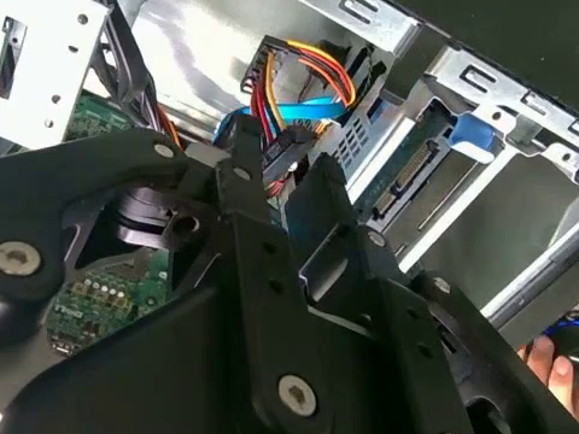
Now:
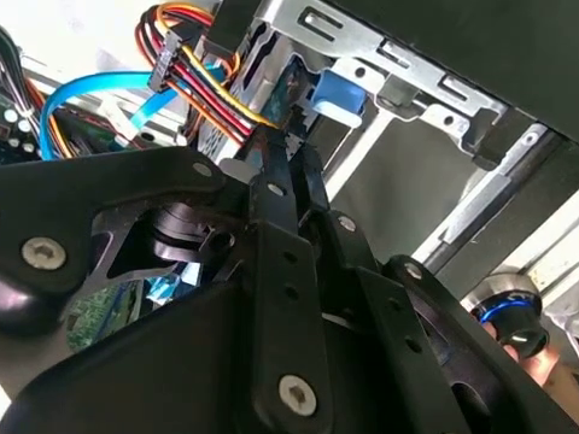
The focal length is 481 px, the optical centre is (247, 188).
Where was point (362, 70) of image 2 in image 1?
[498, 114]
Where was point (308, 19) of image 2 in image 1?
[468, 75]
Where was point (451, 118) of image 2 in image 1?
[569, 155]
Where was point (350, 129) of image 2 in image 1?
[476, 163]
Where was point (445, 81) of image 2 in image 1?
[574, 125]
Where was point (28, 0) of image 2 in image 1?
[146, 33]
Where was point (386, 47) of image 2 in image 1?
[529, 98]
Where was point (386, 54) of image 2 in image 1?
[528, 103]
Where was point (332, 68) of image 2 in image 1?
[473, 112]
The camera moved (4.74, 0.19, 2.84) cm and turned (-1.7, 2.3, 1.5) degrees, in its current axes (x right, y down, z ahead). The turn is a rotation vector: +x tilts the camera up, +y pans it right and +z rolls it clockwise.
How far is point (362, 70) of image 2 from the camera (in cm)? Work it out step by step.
Same point in image 1: (498, 114)
Lens distortion: small
With the camera's turn undone = (498, 114) rotated by (1.7, -2.3, -1.5) degrees = (473, 95)
Disparity in x = 473 - 362 = 111 px
Pixels from centre = 473 - 247 = 226 px
Depth = (focal length · move right - pixels from centre · move ahead) / disparity = (481 · 4.74 - 226 · 2.84) / 111 = (2279.94 - 641.84) / 111 = 1638.1 / 111 = 14.8 cm
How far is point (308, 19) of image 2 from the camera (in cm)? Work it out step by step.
Same point in image 1: (468, 75)
Lens distortion: small
With the camera's turn undone = (468, 75) rotated by (1.7, -2.3, -1.5) degrees = (443, 56)
Disparity in x = 443 - 308 = 135 px
Pixels from centre = 443 - 247 = 196 px
Depth = (focal length · move right - pixels from centre · move ahead) / disparity = (481 · 4.74 - 196 · 2.84) / 135 = (2279.94 - 556.64) / 135 = 1723.3 / 135 = 12.8 cm
